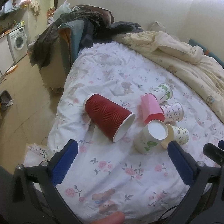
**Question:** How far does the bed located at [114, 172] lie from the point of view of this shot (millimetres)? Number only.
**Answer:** 217

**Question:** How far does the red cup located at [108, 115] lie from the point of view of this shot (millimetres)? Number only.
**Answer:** 239

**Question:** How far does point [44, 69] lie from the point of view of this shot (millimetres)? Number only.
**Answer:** 708

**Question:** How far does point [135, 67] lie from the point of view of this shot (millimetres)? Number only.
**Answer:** 514

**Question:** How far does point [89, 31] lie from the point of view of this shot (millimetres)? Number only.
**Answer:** 620

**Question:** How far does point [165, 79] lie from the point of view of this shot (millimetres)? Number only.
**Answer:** 491

